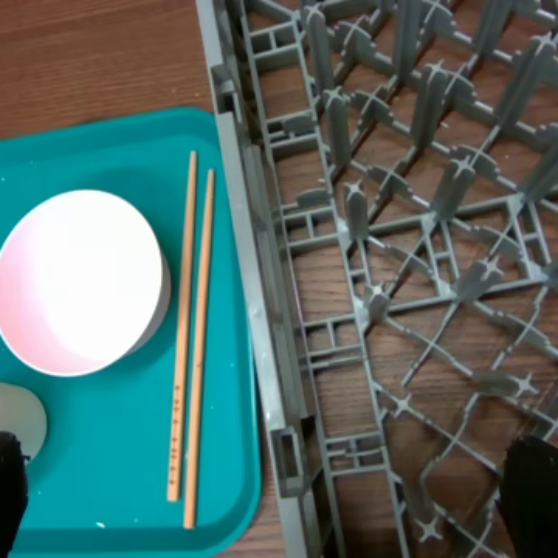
Would going 200 mm forward leave the gripper's fingertips short of the pale round plate located at (82,272)? Return a boolean.
Answer: True
Given the dish rack located at (492,152), is the pale round plate located at (82,272) down or up from it in the picture?
Answer: Down
Relative to the gripper, is the pale round plate located at (82,272) on the right or the left in this photo?
Answer: Left
Please say which way the dish rack located at (492,152) must be moved horizontally for it to be centred in this photo.
Answer: Left
